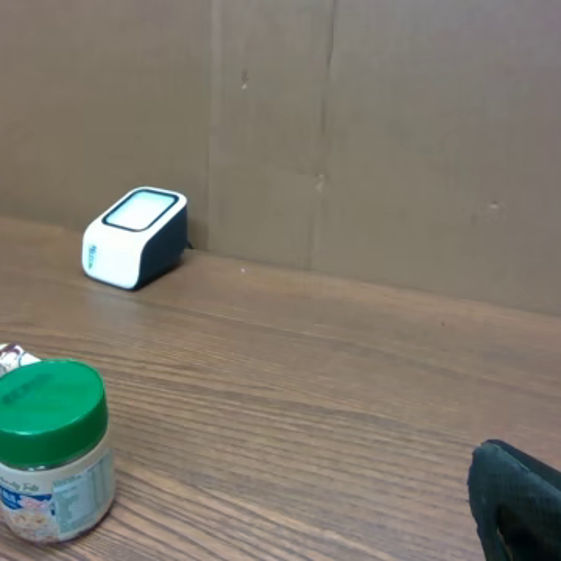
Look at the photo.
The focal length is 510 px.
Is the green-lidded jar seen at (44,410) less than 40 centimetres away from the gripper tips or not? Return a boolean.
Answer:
True
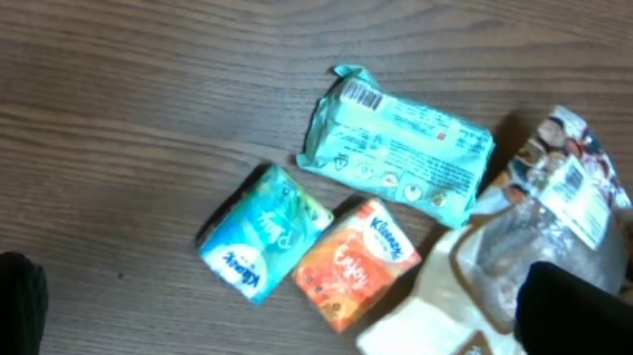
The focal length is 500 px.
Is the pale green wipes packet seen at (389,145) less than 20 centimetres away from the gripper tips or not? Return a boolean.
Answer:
False
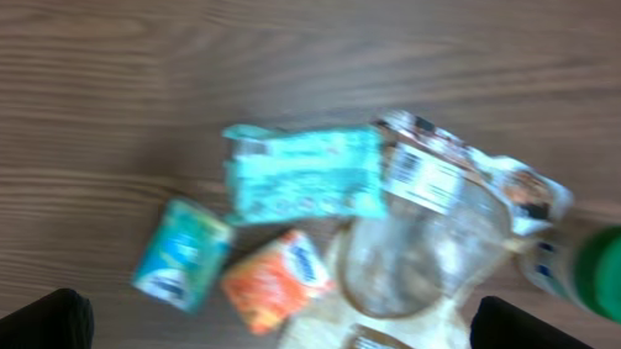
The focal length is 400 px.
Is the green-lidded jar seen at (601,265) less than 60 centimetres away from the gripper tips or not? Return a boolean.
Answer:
True
